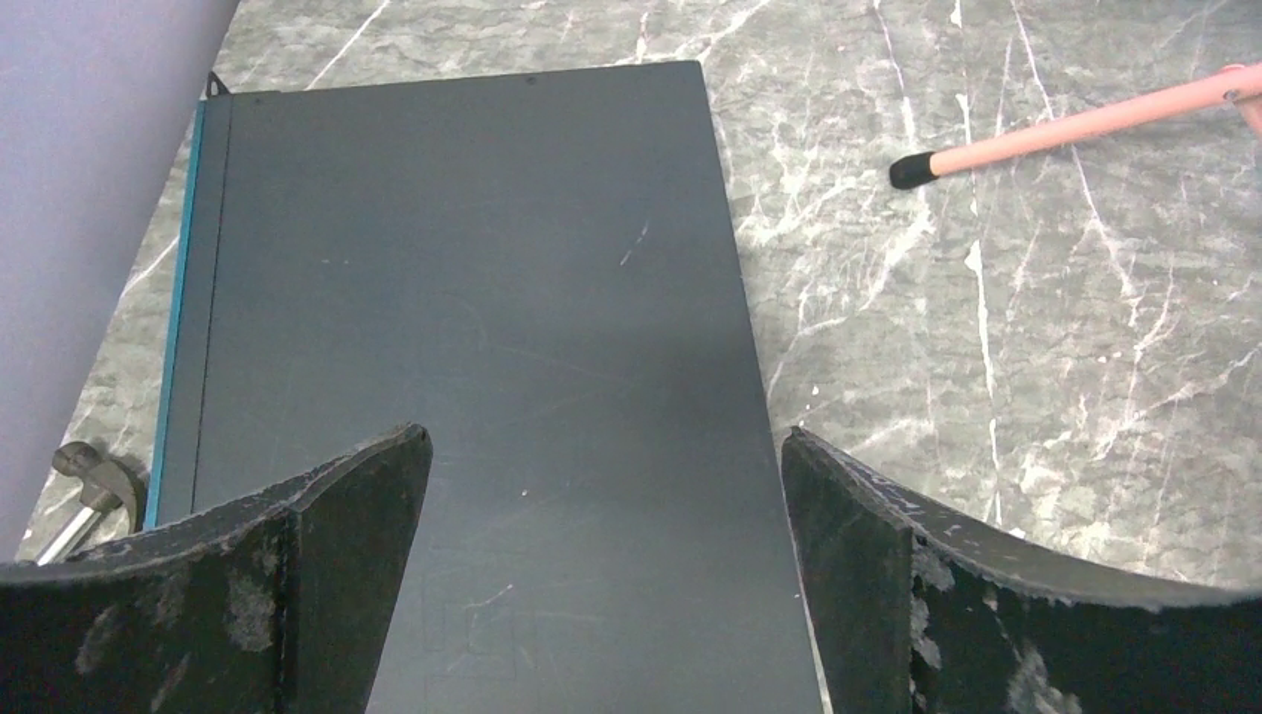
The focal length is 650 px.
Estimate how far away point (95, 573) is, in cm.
6.1
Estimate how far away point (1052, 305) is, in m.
0.383
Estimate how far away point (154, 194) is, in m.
0.413
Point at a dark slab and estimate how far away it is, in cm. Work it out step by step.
Location: (466, 274)
Opposite edges: (168, 428), (761, 385)
Size in pixels = √((761 - 168)² + (428 - 385)²) = 595 px
Physical size ≈ 28.4 cm
Distance = focal length · physical size / size in pixels = 650 · 28.4 / 595 = 31.0 cm
